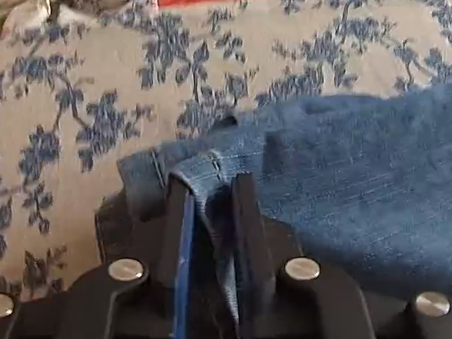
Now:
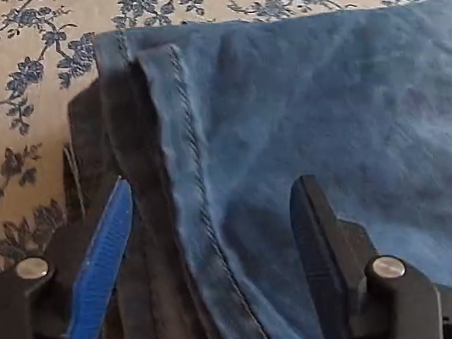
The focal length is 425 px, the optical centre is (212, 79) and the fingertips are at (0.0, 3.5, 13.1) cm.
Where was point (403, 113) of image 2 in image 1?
out of view
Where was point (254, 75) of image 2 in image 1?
[307, 185]
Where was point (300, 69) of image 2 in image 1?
[370, 169]
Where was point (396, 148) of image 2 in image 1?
out of view
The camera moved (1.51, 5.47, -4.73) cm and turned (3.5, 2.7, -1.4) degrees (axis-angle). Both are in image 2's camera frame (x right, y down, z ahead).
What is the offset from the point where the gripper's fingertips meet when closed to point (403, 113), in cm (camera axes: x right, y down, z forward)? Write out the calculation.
In image 1: out of view, so can't triangulate
Depth ~ 20.6 cm
Right of the camera ~ 10.0 cm
Down from the camera ~ 1.8 cm
From the fingertips = (right, down, depth) - fingertips = (10.0, 1.8, 20.6) - (0.0, 3.5, 13.1) = (10.0, -1.7, 7.5) cm
Between the fingers? no
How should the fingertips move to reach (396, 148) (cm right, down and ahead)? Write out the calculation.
In image 1: out of view, so can't triangulate
Depth ~ 19.3 cm
Right of the camera ~ 9.0 cm
Down from the camera ~ 3.4 cm
From the fingertips = (right, down, depth) - fingertips = (9.0, 3.4, 19.3) - (0.0, 3.5, 13.1) = (9.0, -0.1, 6.2) cm
Between the fingers? no
